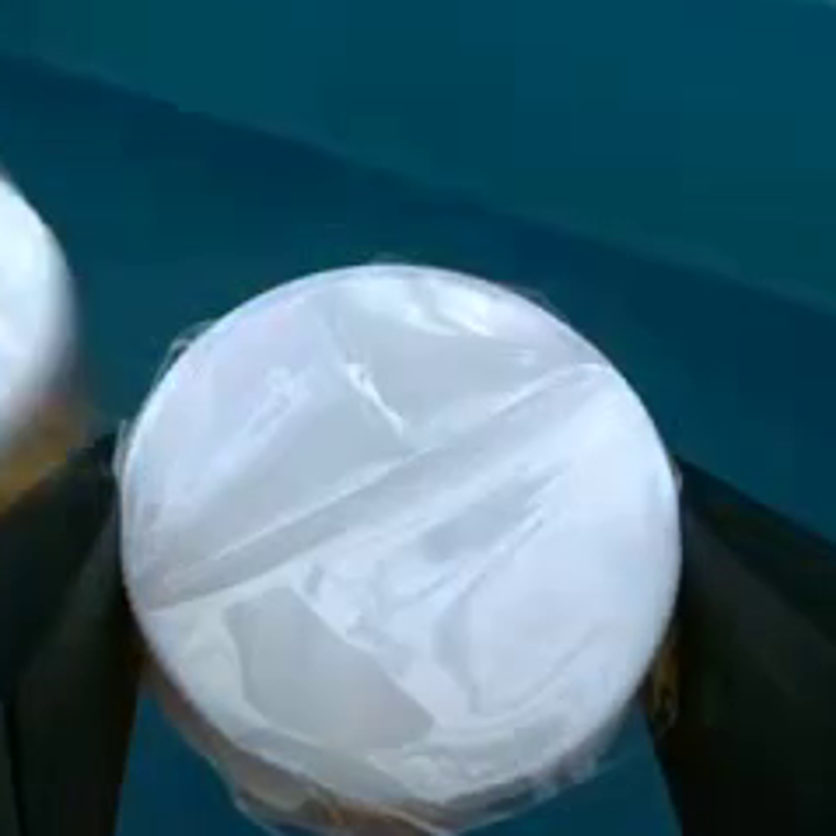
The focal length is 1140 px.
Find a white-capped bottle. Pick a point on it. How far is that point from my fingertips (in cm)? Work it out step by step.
Where the fingertips would meet: at (405, 505), depth: about 11.0 cm
White-capped bottle: at (393, 550), depth: about 8.9 cm
Ahead = object depth - fingertip depth = 8.9 - 11.0 = -2.1 cm
Right of the fingertips: about -0.3 cm
Down from the fingertips: about 0.0 cm
Distance = sqrt(ahead^2 + right^2 + down^2) = sqrt((-2.1)^2 + (-0.3)^2 + 0.0^2) = 2.1 cm
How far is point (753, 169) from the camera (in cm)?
20.6
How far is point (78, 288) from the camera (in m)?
0.22
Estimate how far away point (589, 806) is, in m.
0.18
